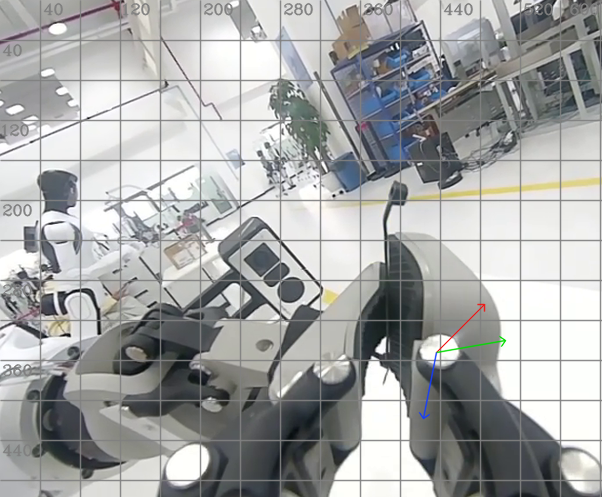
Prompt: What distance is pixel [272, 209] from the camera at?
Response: 6.64 meters

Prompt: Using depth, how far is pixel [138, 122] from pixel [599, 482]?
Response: 7.73 meters

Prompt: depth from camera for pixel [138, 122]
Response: 7.06 meters

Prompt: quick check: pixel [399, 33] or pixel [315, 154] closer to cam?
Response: Pixel [399, 33]

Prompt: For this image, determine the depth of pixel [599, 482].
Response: 0.05 meters

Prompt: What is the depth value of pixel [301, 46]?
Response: 4.91 meters

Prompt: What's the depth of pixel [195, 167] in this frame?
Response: 7.20 meters

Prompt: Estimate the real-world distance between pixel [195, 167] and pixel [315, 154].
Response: 2.29 meters

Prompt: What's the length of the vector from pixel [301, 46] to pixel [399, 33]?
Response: 1.19 meters

